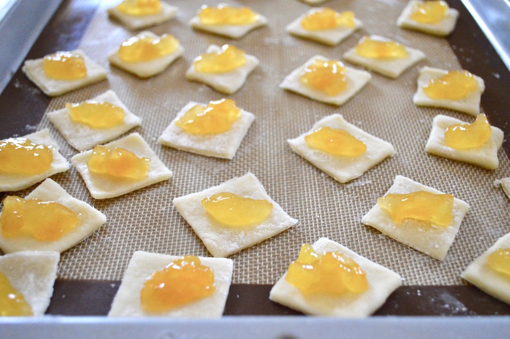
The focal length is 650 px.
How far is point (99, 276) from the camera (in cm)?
35.1
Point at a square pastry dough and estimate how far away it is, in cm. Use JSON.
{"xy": [345, 301], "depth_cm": 33.2}
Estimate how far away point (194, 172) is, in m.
0.42
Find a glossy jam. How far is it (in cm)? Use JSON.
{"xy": [325, 273], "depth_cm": 33.6}
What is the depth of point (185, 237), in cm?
37.4
